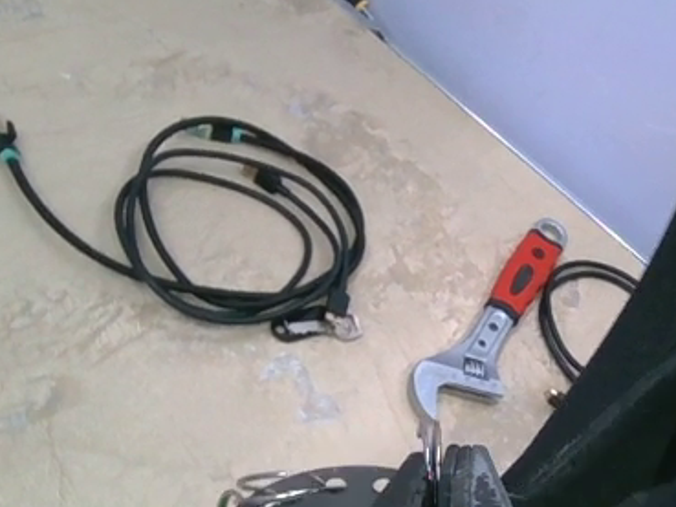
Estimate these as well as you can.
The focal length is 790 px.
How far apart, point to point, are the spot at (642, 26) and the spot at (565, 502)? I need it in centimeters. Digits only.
63
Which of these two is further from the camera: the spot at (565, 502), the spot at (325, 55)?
spot at (325, 55)
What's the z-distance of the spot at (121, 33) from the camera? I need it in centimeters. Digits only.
69
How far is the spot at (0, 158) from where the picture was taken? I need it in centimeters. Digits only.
57
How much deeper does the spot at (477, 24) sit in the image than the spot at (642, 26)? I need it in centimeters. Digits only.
11
